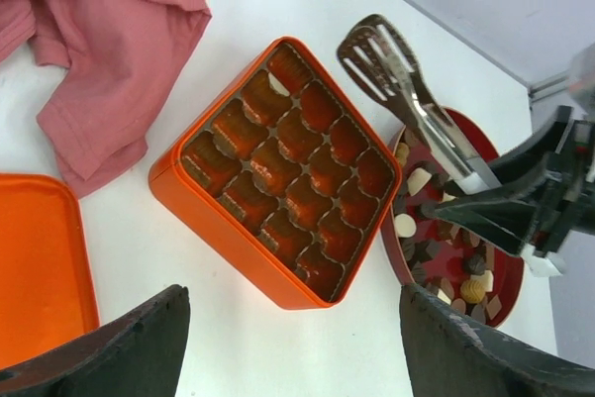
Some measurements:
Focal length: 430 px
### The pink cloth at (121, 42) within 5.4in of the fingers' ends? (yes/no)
No

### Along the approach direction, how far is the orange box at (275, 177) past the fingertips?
About 7.9in

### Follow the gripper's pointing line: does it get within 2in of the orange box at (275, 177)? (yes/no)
No

